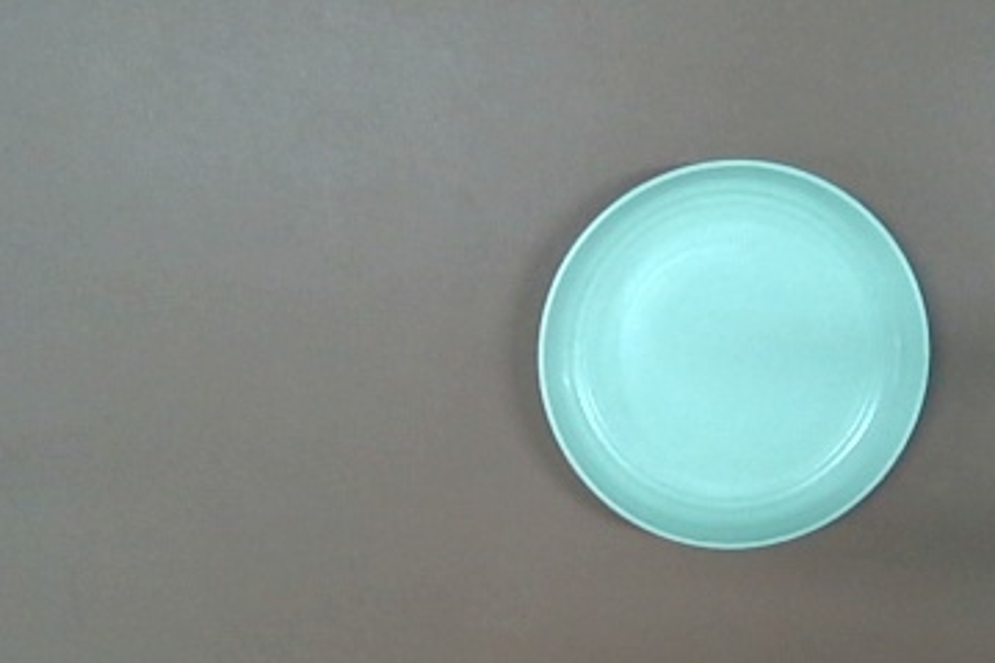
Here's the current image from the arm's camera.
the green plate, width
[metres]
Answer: It measures about 0.201 m.
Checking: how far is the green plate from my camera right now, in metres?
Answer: Roughly 0.567 m.
